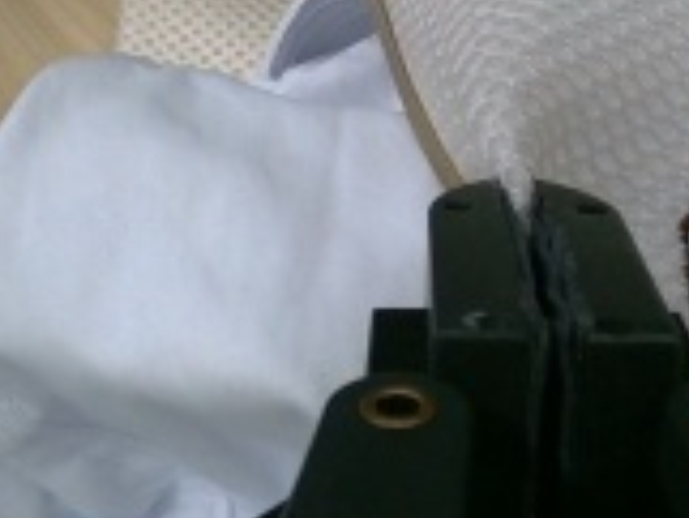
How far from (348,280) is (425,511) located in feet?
0.214

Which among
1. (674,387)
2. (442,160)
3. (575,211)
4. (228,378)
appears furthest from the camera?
(442,160)

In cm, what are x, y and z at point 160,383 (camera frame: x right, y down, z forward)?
(-2.4, 1.6, 12.6)

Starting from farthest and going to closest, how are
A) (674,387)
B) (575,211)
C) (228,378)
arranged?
(228,378), (575,211), (674,387)

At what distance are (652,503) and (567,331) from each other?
0.050 feet

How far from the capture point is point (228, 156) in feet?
0.457

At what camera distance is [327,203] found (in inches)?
5.27

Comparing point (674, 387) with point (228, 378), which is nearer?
point (674, 387)

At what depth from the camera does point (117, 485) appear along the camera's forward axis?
0.166m

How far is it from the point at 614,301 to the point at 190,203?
7.4cm

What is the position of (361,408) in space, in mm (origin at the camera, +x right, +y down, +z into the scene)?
(1, 11, 71)

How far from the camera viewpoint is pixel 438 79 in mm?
164

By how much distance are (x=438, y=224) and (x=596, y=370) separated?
27 millimetres

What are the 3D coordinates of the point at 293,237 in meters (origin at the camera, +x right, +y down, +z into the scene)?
(-0.007, -0.003, 0.129)

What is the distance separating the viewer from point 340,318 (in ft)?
0.394

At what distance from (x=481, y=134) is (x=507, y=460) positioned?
7.2cm

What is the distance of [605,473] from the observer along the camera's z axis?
0.076 metres

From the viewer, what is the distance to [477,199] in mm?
103

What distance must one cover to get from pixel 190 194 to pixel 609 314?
0.075m

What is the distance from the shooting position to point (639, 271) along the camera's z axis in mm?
83

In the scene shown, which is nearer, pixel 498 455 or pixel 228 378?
pixel 498 455

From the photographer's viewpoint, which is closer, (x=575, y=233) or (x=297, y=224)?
(x=575, y=233)

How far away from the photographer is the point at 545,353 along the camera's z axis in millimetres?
83
